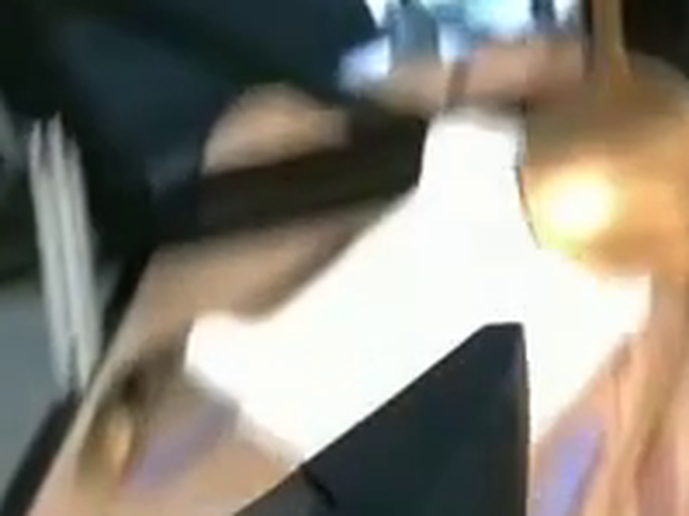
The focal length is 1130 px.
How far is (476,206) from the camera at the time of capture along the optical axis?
0.615 meters

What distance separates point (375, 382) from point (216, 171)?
27.5 centimetres

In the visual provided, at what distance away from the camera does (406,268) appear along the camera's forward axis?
60.1 cm

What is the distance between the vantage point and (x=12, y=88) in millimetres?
715

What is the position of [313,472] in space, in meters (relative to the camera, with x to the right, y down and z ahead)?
(-0.001, 0.014, 0.077)

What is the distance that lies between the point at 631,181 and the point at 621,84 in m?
0.020

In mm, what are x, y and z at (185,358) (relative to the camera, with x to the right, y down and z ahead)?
(-83, 55, 683)

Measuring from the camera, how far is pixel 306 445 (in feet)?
1.719

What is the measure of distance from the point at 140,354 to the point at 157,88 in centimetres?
19.5

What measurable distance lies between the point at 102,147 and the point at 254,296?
0.132m

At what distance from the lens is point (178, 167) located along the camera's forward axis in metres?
0.812

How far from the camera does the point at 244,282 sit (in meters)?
0.729

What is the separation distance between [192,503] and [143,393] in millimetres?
99

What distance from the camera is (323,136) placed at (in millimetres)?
792

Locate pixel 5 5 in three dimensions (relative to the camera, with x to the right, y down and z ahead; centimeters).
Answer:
(-17.9, -14.1, 68.0)

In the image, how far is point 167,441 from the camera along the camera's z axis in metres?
0.634

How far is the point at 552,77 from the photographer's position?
771mm
